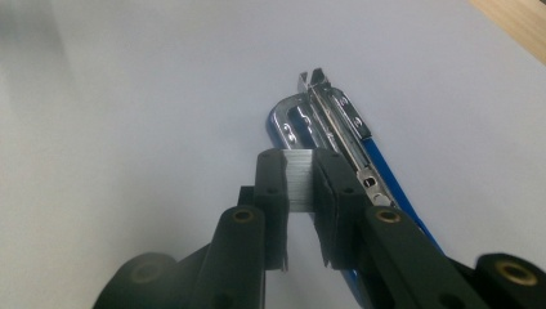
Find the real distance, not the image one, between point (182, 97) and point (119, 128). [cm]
4.8 cm.

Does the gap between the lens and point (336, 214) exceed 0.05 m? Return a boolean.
True

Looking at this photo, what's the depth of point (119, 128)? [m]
0.192 m.

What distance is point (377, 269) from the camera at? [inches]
2.4 in.

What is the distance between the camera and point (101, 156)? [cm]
18.2 cm.

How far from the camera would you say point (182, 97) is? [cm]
20.4 cm.

